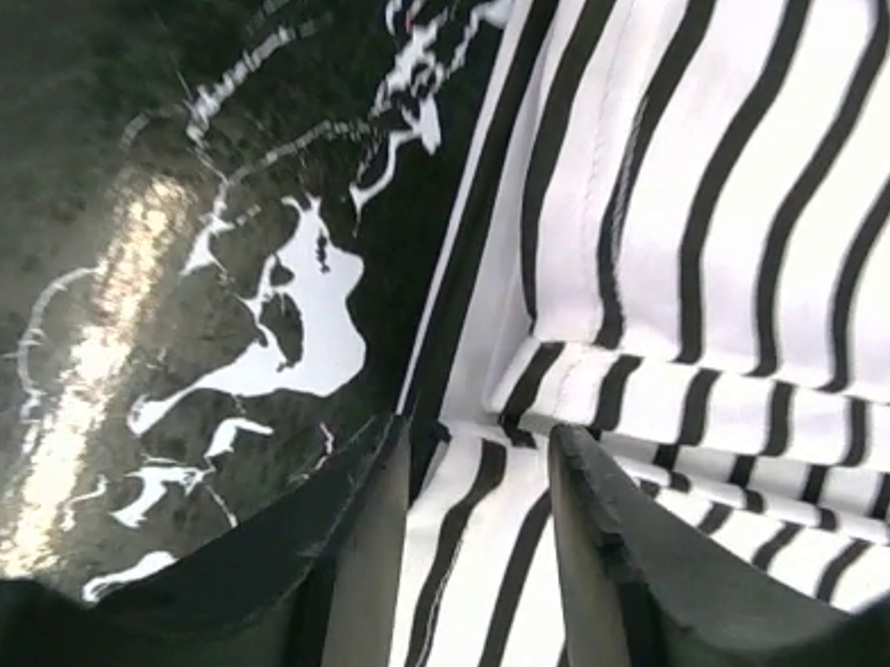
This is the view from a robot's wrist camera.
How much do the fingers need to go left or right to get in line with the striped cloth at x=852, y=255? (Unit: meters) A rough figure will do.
right 0.08 metres
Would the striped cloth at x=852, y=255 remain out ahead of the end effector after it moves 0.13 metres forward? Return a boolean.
false
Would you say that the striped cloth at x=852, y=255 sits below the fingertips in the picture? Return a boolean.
false
